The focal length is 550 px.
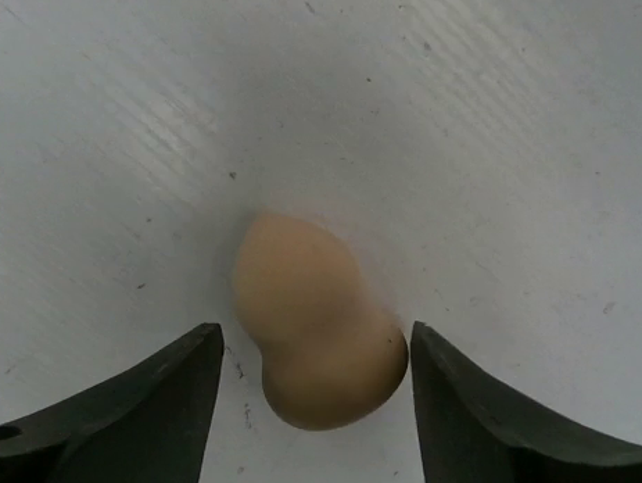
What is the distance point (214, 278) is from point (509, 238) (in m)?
0.084

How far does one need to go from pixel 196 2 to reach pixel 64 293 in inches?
3.51

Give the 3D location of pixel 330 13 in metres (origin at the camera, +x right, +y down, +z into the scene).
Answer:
(0.002, -0.053, 0.130)

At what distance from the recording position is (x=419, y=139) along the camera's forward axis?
0.141 m

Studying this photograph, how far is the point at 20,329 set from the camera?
164mm

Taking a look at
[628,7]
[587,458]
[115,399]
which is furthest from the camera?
[628,7]

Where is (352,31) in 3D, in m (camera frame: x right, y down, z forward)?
(0.008, -0.050, 0.132)

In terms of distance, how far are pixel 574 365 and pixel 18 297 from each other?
170 mm

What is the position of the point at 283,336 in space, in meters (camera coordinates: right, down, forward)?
(-0.009, 0.023, 0.129)

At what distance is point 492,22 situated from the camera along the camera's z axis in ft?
0.427

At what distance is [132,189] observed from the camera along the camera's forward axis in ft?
0.482

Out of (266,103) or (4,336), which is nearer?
(266,103)

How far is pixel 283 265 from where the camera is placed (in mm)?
127

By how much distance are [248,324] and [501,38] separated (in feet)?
0.302

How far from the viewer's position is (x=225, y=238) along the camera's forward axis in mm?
152

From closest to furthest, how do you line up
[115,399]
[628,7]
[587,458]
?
1. [587,458]
2. [115,399]
3. [628,7]

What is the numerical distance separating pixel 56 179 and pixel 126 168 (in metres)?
0.020

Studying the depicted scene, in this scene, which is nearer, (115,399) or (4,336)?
(115,399)

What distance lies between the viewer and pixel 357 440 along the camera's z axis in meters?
0.177

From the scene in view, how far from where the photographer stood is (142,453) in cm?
8.9

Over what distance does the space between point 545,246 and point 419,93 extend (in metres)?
0.056

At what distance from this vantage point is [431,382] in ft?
0.366

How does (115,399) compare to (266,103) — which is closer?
(115,399)
